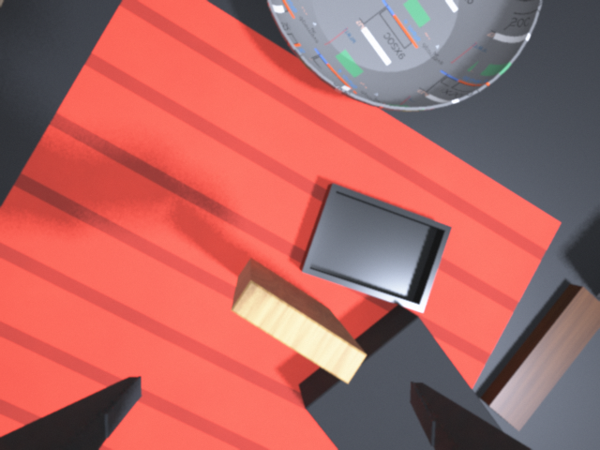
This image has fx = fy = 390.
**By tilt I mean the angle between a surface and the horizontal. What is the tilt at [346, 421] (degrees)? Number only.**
0

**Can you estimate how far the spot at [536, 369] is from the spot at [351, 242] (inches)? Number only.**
6.6

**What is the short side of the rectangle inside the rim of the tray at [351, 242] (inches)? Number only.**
2.1

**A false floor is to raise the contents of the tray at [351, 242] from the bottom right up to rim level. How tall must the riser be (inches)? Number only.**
0.5

